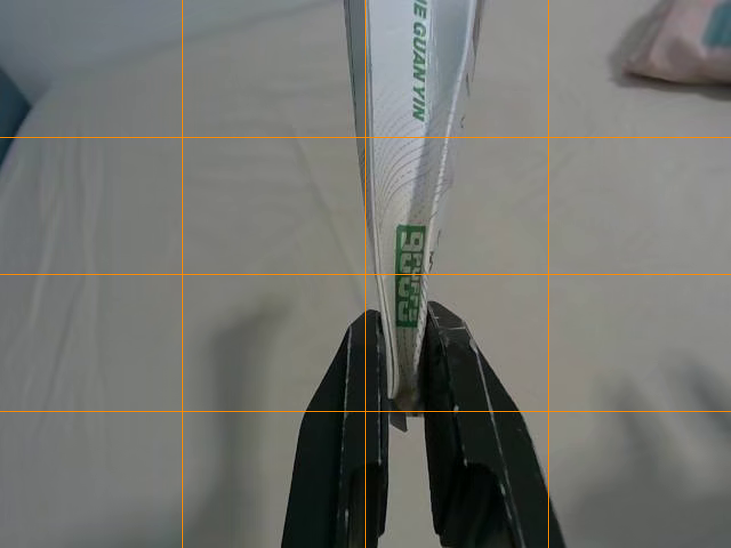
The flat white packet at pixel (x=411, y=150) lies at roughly 9.3 centimetres from the camera.
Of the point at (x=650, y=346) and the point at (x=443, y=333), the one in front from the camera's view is the point at (x=443, y=333).
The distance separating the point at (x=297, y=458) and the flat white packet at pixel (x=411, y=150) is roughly 6.0 centimetres.
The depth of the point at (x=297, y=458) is 6.7 centimetres.
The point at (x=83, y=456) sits 35.4 centimetres from the camera.
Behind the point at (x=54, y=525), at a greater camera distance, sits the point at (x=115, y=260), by 14.9 centimetres.
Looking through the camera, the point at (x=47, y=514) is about 33.3 centimetres away.
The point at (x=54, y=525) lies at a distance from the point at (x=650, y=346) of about 43.2 centimetres.
